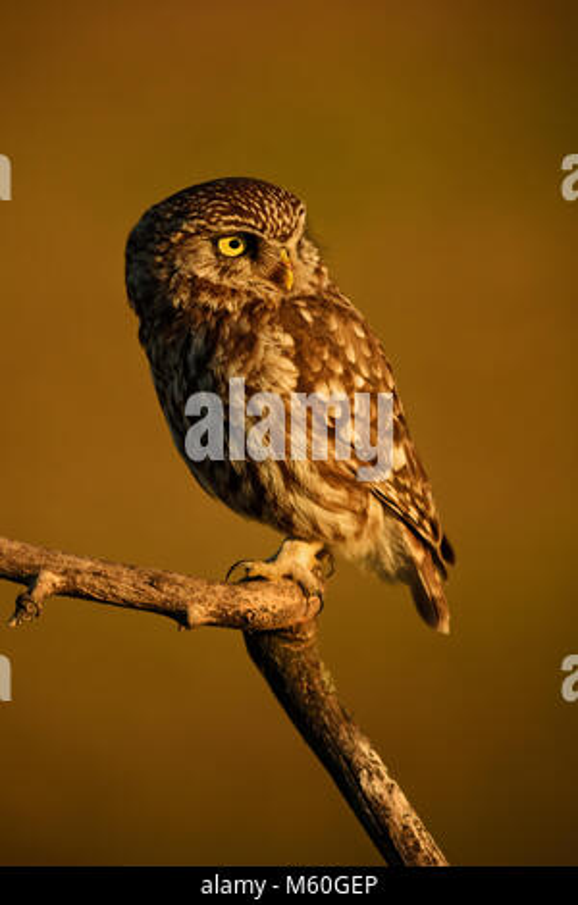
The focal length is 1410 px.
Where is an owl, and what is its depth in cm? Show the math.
Position in the image: (288, 351)
Edge pixels: (176, 197), (446, 632)
Size in pixels = sqrt((446 - 176)^2 + (632 - 197)^2) = 512 px
Actual size ≈ 21.0 cm
Distance = focal length * actual size / size in pixels = 1410 * 21.0 / 512 = 57.8 cm
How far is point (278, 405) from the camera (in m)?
0.565
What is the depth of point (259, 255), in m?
0.566
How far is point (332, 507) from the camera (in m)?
0.587
